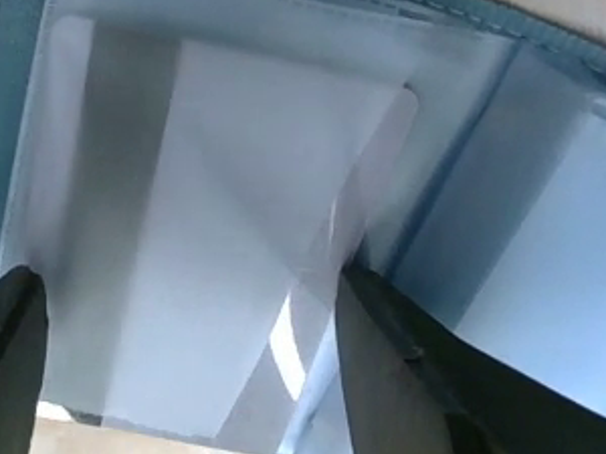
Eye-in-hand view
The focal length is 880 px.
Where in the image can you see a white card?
(253, 178)
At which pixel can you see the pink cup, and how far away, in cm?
not in view
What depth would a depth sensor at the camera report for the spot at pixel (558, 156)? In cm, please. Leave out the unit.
12.8
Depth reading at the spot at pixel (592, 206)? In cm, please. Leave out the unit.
13.1
